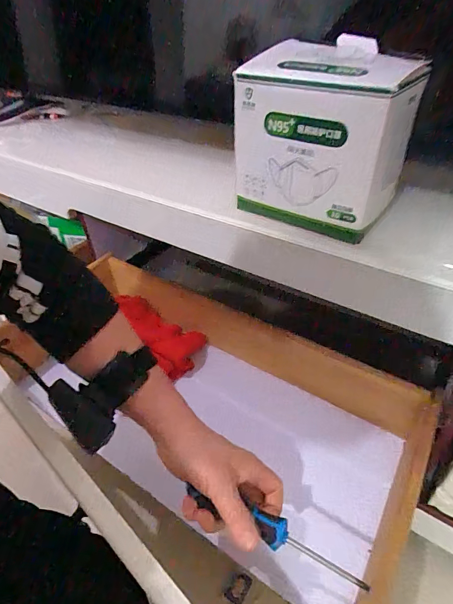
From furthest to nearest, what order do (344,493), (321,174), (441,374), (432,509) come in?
(432,509), (344,493), (441,374), (321,174)

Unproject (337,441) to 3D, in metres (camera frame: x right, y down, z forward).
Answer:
(0.147, 0.185, 0.489)

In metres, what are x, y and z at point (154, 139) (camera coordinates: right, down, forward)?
(-0.132, -0.298, 0.678)

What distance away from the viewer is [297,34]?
34.8 cm

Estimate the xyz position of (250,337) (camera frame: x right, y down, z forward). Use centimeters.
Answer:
(3.6, 5.4, 55.4)

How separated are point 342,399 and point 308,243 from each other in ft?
0.84

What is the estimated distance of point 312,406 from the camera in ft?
1.73

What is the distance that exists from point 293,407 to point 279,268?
23.0 cm

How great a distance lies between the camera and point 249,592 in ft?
1.66

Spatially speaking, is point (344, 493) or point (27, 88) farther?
point (27, 88)

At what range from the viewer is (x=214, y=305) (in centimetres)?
56.1

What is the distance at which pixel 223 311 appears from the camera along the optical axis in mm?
554

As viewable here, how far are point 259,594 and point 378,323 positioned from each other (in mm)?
416

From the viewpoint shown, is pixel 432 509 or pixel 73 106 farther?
pixel 73 106

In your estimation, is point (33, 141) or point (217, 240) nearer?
point (217, 240)

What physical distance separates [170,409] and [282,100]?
29.2 cm

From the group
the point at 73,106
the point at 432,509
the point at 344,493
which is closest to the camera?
the point at 344,493

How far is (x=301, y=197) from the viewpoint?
1.165 feet

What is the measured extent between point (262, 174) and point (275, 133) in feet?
0.13

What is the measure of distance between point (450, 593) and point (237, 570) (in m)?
0.29

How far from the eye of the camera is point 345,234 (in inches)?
13.92

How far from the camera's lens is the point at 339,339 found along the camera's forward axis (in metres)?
0.45

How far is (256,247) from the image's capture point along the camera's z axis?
0.40m
